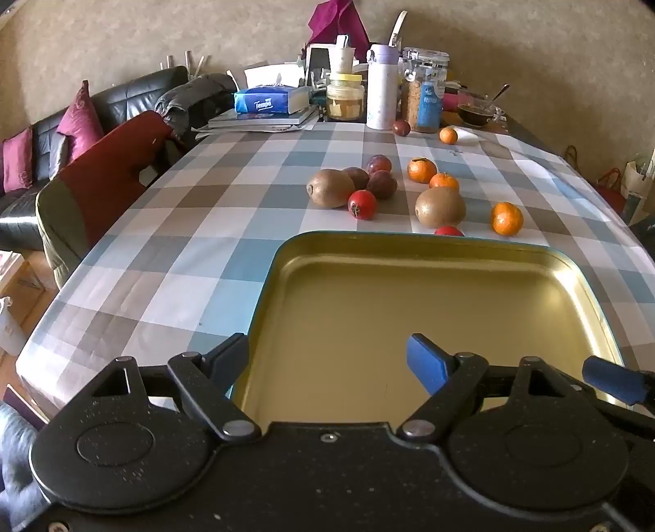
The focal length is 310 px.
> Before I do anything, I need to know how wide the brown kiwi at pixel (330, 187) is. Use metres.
0.049m.
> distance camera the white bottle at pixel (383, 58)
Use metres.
0.506m.
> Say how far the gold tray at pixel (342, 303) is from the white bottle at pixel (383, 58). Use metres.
0.523m.
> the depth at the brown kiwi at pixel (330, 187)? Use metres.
0.346m.
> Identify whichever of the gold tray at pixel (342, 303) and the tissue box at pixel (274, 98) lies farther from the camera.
The tissue box.
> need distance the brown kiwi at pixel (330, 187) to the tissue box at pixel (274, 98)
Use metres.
0.434m.
